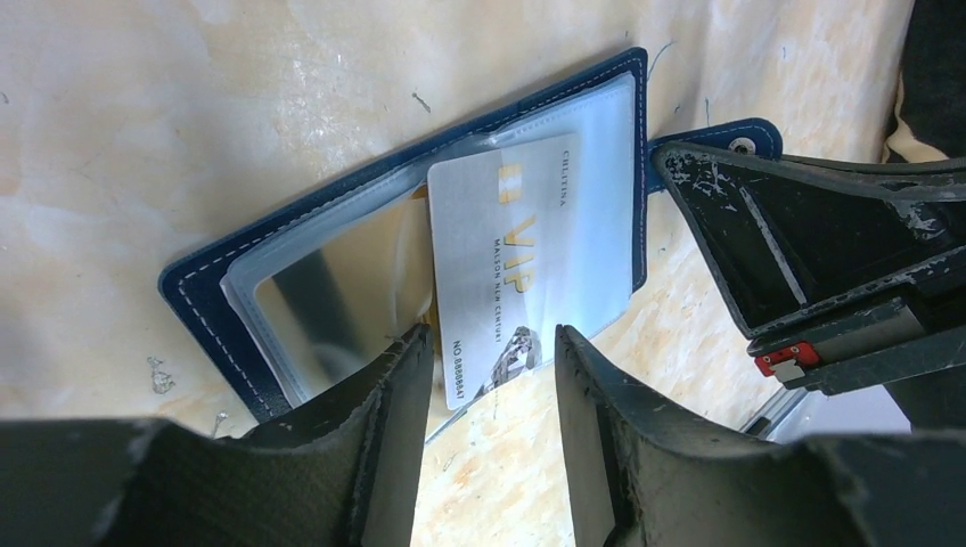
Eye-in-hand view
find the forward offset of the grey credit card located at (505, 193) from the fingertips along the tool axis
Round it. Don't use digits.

one inch

